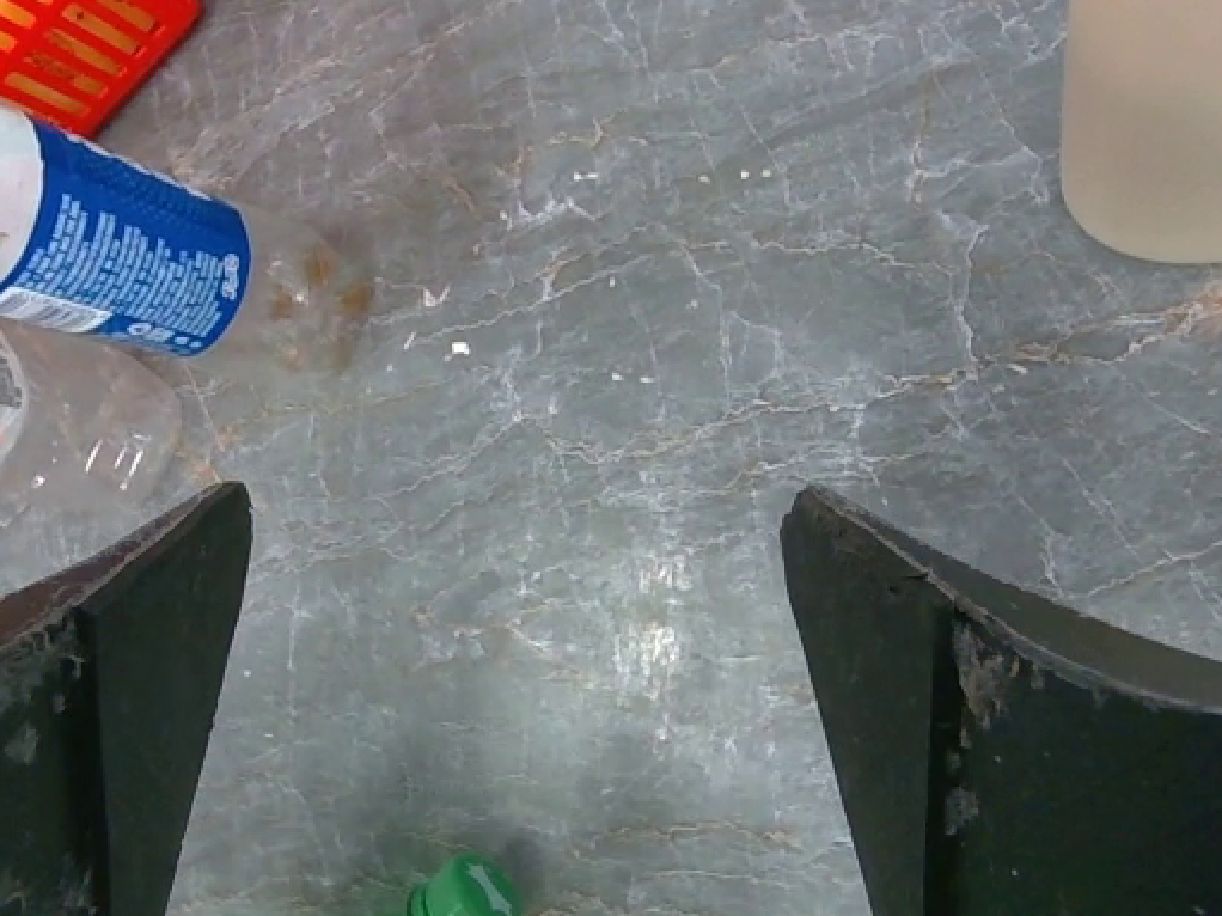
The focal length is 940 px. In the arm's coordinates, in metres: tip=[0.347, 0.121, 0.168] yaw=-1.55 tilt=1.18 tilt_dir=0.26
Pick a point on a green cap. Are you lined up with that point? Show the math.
Green cap: at (467, 907)
Spot straight below the gripper: (771, 554)
Offset right in the picture ~ -0.086 m
Offset up in the picture ~ -0.099 m
Picture right, in the arm's axes = (cos(yaw), sin(yaw)) = (cos(-1.55), sin(-1.55)) = (0.021, -1.000)
Picture up, in the arm's axes = (-sin(yaw), cos(yaw)) = (1.000, 0.021)
Move = offset right * picture right + offset up * picture up = -0.086 * (0.021, -1.000) + (-0.099) * (1.000, 0.021) = (-0.101, 0.084) m
Target = tip + move = (0.347, 0.121) + (-0.101, 0.084) = (0.246, 0.205) m
Length of the move = sqrt((-0.101)**2 + 0.084**2) = 0.131 m
Lined up (within 0.02 m)? 0.131 >= 0.02, so no
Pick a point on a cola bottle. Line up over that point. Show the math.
Cola bottle: at (101, 249)
Spot straight below the gripper: (771, 554)
Offset right in the picture ~ -0.151 m
Offset up in the picture ~ 0.085 m
Picture right, in the arm's axes = (cos(yaw), sin(yaw)) = (cos(-1.55), sin(-1.55)) = (0.021, -1.000)
Picture up, in the arm's axes = (-sin(yaw), cos(yaw)) = (1.000, 0.021)
Move = offset right * picture right + offset up * picture up = -0.151 * (0.021, -1.000) + 0.085 * (1.000, 0.021) = (0.082, 0.153) m
Target = tip + move = (0.347, 0.121) + (0.082, 0.153) = (0.429, 0.274) m
Length of the move = sqrt(0.082**2 + 0.153**2) = 0.174 m
Lined up to begin with (within 0.02 m)? 0.174 >= 0.02, so no
